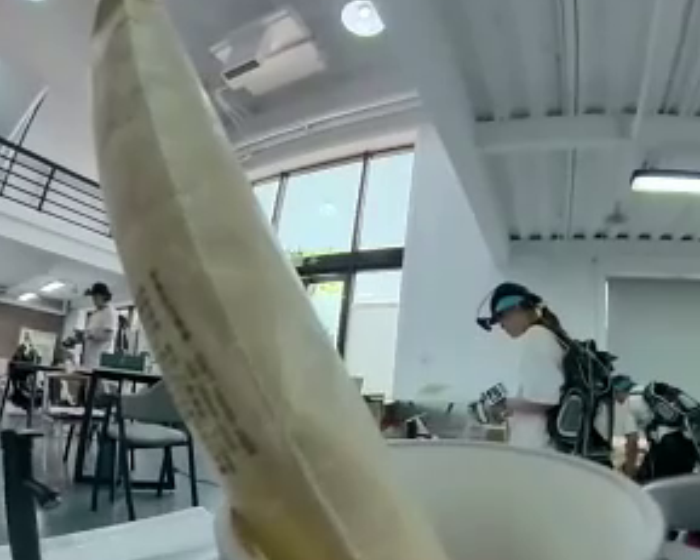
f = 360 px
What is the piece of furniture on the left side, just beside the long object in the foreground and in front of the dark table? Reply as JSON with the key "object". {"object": "chair"}
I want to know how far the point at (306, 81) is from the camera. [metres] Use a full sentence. From the lens, the point at (306, 81) is about 5.5 m away.
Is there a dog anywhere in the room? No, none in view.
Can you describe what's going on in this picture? A long beige packet with printed text stands up close to the camera, with its lower end in a pale, round-rimmed container. Behind it is a bright, high-ceilinged room with tall windows, tables and chairs. Several people are in the background, including one in a white shirt wearing headgear and a dark backpack.
